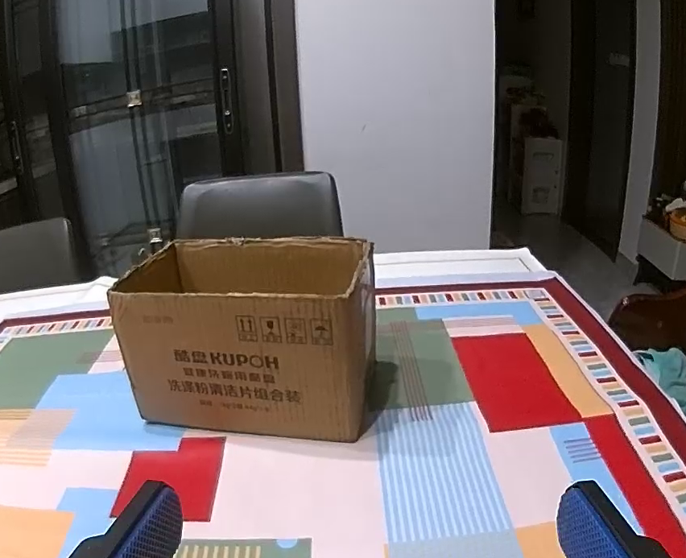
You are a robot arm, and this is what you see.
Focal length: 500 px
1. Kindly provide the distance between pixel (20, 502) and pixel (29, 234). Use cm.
approximately 77 centimetres
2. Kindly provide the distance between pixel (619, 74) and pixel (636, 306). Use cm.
approximately 245 centimetres
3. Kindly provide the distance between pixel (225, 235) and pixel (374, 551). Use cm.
approximately 89 centimetres
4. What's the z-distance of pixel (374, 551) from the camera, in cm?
approximately 33 centimetres
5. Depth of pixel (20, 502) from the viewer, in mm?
approximately 376 millimetres
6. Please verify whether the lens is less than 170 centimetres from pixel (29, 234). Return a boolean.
true
